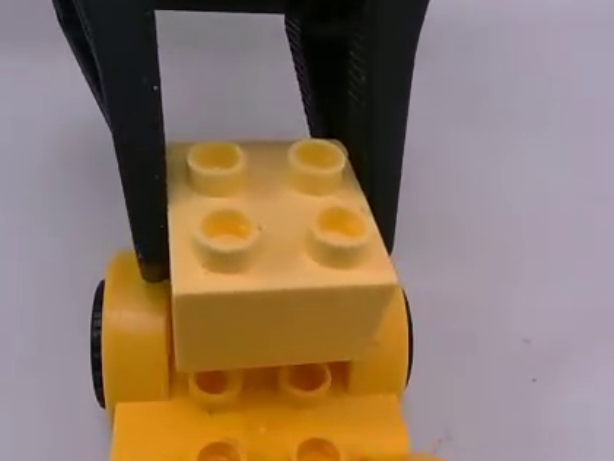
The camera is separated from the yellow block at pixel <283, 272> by 8.3 cm.
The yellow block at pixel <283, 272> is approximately 3.2 cm in width.
